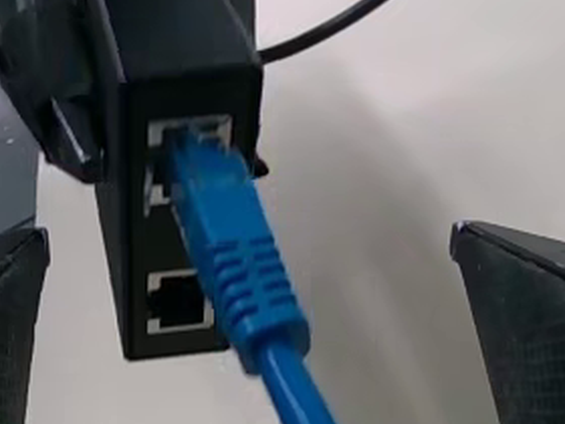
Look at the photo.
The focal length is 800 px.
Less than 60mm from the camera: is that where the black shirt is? can't see any black shirt
What distance separates the surface at (31, 110) from the camera? No need to be exact. 122mm
